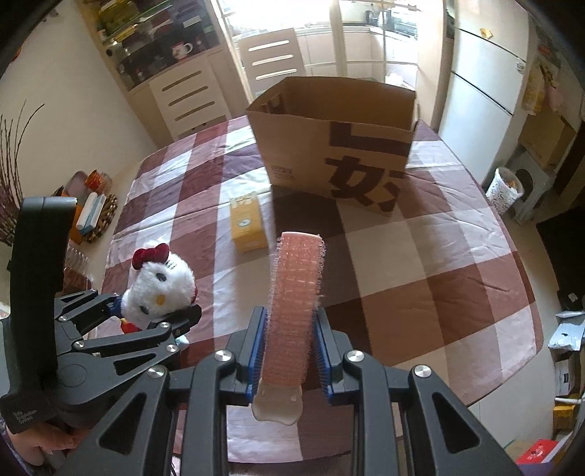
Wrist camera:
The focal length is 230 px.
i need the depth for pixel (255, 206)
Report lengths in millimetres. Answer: Pixel (255, 206) lies at roughly 337 millimetres from the camera.
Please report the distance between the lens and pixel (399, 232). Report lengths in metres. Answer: From where the picture was taken, pixel (399, 232) is about 0.321 metres away.
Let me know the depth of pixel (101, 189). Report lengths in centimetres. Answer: Looking through the camera, pixel (101, 189) is about 54.9 centimetres away.
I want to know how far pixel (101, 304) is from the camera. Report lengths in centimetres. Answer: The camera is separated from pixel (101, 304) by 13.3 centimetres.
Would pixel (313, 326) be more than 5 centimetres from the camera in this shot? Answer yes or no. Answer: Yes
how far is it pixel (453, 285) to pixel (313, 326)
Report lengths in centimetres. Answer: Taking depth into account, pixel (453, 285) and pixel (313, 326) are 28.3 centimetres apart.
